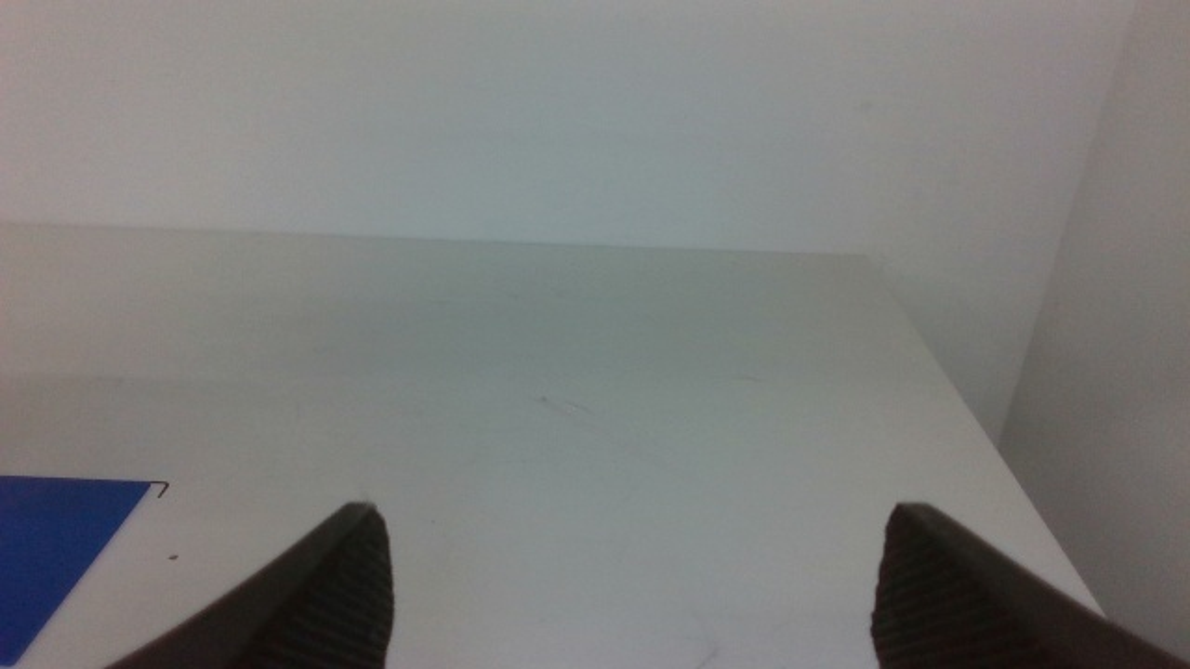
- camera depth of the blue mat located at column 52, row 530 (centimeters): 35.3
